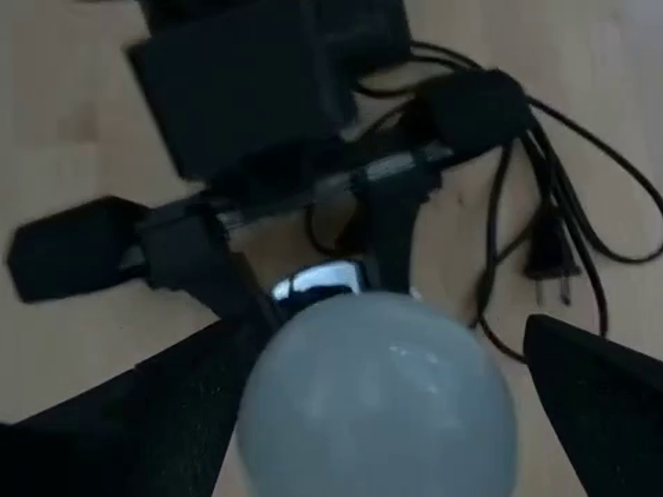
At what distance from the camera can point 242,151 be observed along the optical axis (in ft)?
0.359

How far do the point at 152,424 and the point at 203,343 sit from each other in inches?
0.99

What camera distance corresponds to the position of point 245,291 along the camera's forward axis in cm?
18.2

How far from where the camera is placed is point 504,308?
10.29 inches

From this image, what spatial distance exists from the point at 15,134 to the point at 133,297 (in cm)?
11.8

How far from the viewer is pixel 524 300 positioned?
0.263 meters

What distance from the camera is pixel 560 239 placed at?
0.861ft

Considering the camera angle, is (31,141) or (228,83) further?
(31,141)

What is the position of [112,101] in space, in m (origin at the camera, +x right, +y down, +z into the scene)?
(-0.130, -0.088, 0.265)

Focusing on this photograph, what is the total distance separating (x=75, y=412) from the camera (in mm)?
62

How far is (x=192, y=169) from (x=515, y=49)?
269mm

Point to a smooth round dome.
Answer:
(377, 390)

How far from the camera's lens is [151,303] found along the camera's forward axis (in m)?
0.250

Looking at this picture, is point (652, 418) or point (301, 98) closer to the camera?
point (652, 418)

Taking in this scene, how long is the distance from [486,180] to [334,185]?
132 millimetres

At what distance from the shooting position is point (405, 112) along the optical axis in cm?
19.3

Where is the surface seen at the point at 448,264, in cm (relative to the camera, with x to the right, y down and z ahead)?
(7.0, 0.9, 26.5)

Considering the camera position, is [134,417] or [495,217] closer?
[134,417]
